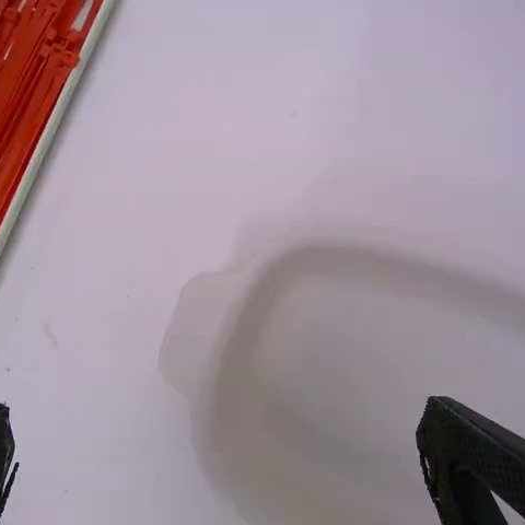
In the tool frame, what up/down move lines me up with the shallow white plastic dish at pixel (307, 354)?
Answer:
down 7.1 centimeters
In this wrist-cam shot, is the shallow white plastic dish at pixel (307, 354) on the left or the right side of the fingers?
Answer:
right
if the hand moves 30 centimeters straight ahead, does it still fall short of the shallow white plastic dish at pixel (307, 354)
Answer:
no
